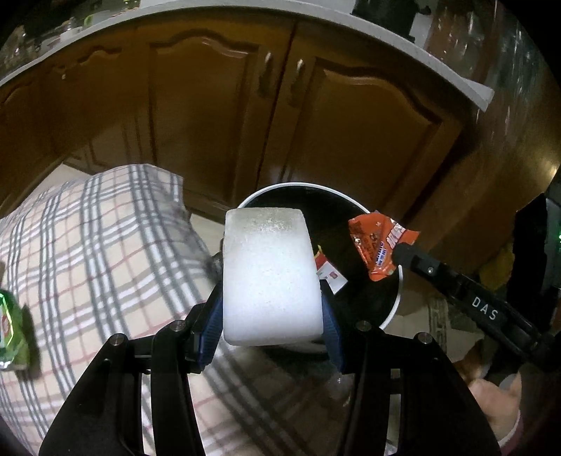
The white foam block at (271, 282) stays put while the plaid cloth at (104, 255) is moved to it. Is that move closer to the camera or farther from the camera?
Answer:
closer
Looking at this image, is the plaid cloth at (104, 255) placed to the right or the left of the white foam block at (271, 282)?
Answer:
left
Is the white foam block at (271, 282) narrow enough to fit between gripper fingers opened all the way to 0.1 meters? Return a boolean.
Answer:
true
